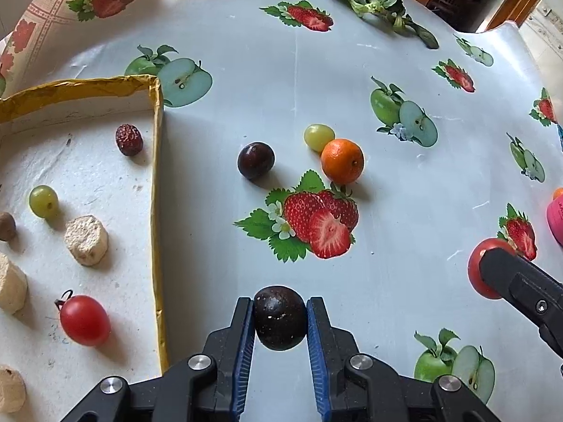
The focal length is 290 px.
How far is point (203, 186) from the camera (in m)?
0.213
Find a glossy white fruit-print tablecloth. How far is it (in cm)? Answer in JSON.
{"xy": [246, 61], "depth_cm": 25.9}
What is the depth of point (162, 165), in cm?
21.2
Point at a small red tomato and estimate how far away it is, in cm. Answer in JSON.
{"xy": [84, 326], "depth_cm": 13.3}
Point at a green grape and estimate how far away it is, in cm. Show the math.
Pixel: (319, 136)
Endpoints: (308, 147), (327, 125)
Size in the image = √((327 - 308)² + (147 - 125)²) = 29 px
Real size ≈ 2.5 cm
Depth = focal length · real size / size in the image = 290 · 2.5 / 29 = 25.0 cm
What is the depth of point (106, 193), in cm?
19.2
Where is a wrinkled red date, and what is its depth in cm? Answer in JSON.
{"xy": [129, 140], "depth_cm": 19.3}
